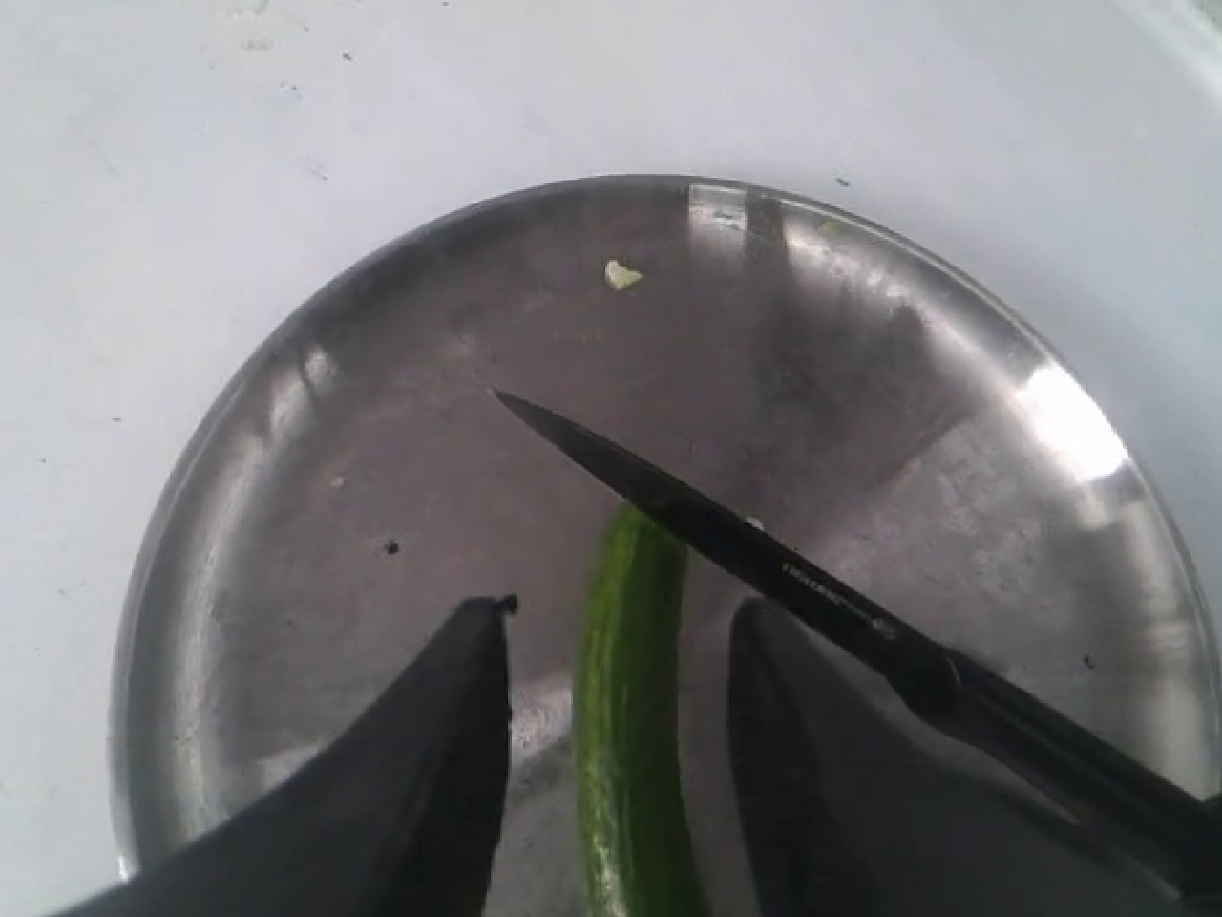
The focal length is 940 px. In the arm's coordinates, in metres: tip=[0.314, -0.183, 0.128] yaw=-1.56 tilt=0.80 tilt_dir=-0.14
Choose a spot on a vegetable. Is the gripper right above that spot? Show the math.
Vegetable: pixel (631, 747)
Where the gripper would land: (542, 750)
Gap right in the picture ~ 0.017 m
Gap up in the picture ~ -0.001 m
Picture right, in the arm's axes = (cos(yaw), sin(yaw)) = (cos(-1.56), sin(-1.56)) = (0.011, -1.000)
Picture up, in the arm's axes = (-sin(yaw), cos(yaw)) = (1.000, 0.011)
Move = gap right * picture right + gap up * picture up = 0.017 * (0.011, -1.000) + (-0.001) * (1.000, 0.011) = (-0.001, -0.017) m
Target = tip + move = (0.314, -0.183) + (-0.001, -0.017) = (0.313, -0.200) m
Distance to move = sqrt((-0.001)**2 + (-0.017)**2) = 0.017 m
Lined up (within 0.02 m)? 0.017 < 0.02, so yes
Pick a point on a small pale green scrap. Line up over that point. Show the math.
Small pale green scrap: pixel (621, 277)
Where the gripper would land: (542, 750)
Gap right in the picture ~ 0.018 m
Gap up in the picture ~ 0.131 m
Picture right, in the arm's axes = (cos(yaw), sin(yaw)) = (cos(-1.56), sin(-1.56)) = (0.011, -1.000)
Picture up, in the arm's axes = (-sin(yaw), cos(yaw)) = (1.000, 0.011)
Move = gap right * picture right + gap up * picture up = 0.018 * (0.011, -1.000) + 0.131 * (1.000, 0.011) = (0.131, -0.017) m
Target = tip + move = (0.314, -0.183) + (0.131, -0.017) = (0.445, -0.200) m
Distance to move = sqrt(0.131**2 + (-0.017)**2) = 0.132 m
Lined up to begin with (within 0.02 m)? 0.132 >= 0.02, so no
